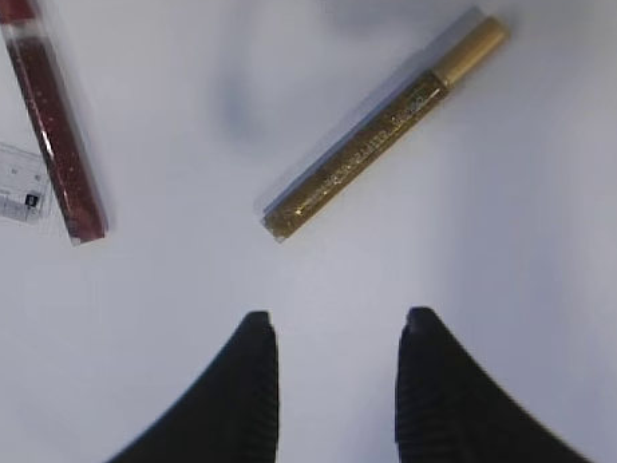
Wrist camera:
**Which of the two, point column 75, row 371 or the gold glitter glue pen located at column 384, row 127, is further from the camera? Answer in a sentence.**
From the camera's viewpoint, the farther of point column 75, row 371 and the gold glitter glue pen located at column 384, row 127 is point column 75, row 371.

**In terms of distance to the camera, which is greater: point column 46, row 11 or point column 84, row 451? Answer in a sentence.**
Comparing point column 46, row 11 with point column 84, row 451, the object at greater depth is point column 84, row 451.

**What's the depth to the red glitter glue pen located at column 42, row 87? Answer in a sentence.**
The scene depth at the red glitter glue pen located at column 42, row 87 is 11.2 in.

